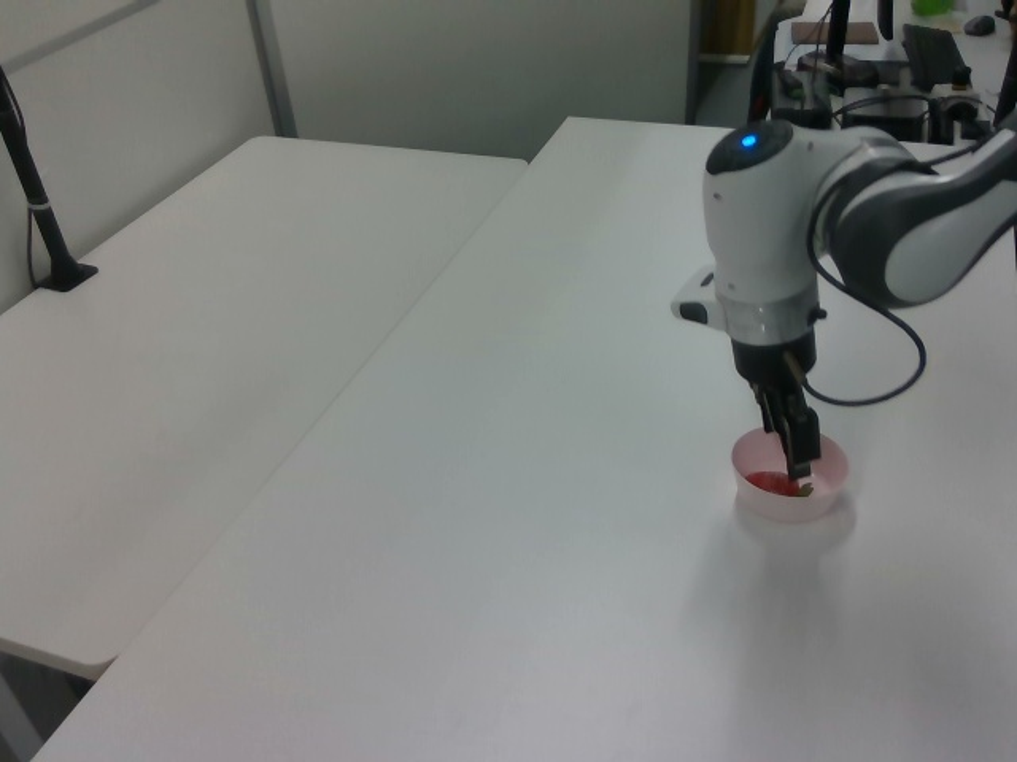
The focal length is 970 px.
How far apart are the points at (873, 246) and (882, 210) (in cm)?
2.8
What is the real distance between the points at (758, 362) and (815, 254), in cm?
10.9
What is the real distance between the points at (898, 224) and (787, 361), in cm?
19.4
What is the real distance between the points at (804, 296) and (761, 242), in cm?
7.6
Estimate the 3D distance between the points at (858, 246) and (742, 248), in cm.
9.9
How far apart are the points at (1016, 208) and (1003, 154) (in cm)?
4.3
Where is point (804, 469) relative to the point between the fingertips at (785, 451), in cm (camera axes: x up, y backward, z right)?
-1.3, 5.0, 0.4
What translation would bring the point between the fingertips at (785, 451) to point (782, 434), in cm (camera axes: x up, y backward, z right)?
2.2, 6.7, -2.2
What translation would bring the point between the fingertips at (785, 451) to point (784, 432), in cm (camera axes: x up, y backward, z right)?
2.3, 6.8, -2.1
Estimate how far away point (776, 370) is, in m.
0.874
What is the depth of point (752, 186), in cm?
75.6
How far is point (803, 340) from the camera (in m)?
0.861
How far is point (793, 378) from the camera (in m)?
0.881
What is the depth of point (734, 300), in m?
0.834
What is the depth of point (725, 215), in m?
0.780
